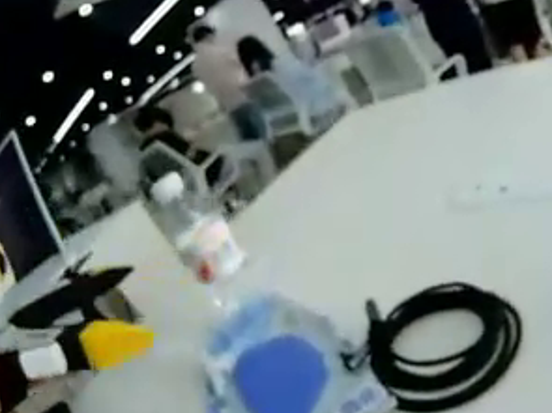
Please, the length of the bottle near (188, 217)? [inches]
5.0 in
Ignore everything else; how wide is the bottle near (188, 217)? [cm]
5.9 cm
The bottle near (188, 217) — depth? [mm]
377 mm
